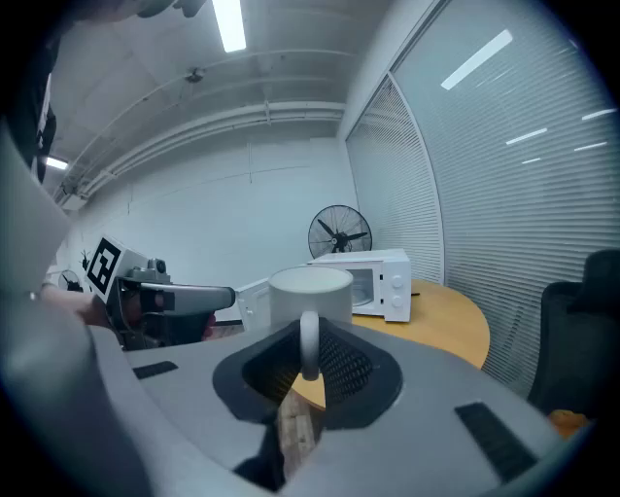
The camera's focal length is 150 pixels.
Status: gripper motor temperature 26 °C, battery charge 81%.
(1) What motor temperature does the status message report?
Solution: 26 °C
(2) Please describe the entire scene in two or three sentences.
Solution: A pale mug is positioned at the jaws of a grey gripper in the foreground, with its handle facing the camera. Behind it, a white microwave with its door open rests on a yellow-brown table, and a black fan stands near a plain pale wall. A glass partition with blinds and a dark chair are visible on the right, while a second device bearing a black-and-white square marker appears on the left.
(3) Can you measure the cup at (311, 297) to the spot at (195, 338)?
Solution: 16.5 cm
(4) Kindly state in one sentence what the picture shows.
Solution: The picture shows a wide-angle view from a gripper with a light-coloured mug at its jaws and an open white microwave on a table beyond it.
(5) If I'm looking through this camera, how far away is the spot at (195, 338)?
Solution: 14.0 cm
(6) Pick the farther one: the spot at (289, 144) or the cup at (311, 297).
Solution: the spot at (289, 144)
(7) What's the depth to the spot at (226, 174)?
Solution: 182.3 cm
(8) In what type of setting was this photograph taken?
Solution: An indoor room resembling an office or workshop
